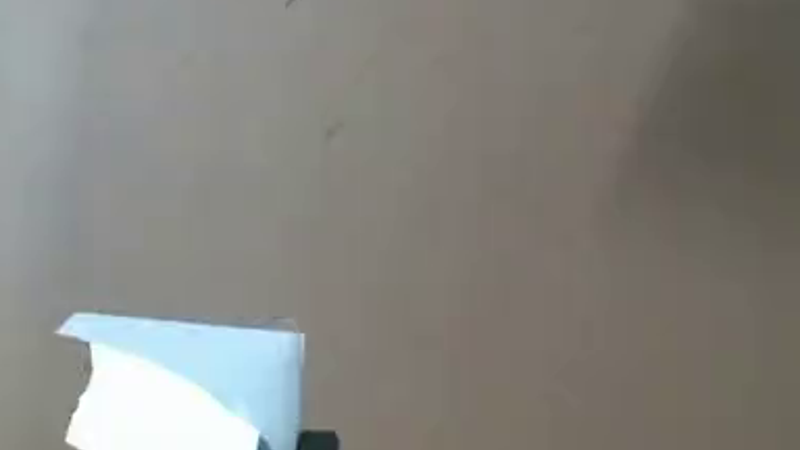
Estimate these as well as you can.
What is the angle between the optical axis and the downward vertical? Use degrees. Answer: 24
